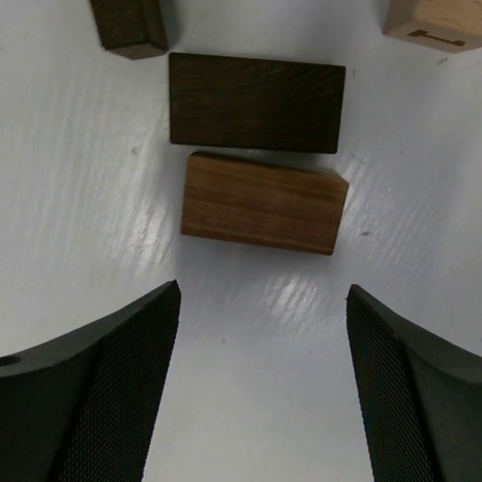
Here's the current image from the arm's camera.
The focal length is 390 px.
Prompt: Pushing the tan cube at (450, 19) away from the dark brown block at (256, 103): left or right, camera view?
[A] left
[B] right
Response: B

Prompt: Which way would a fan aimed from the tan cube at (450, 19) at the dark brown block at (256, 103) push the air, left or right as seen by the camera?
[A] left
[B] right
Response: A

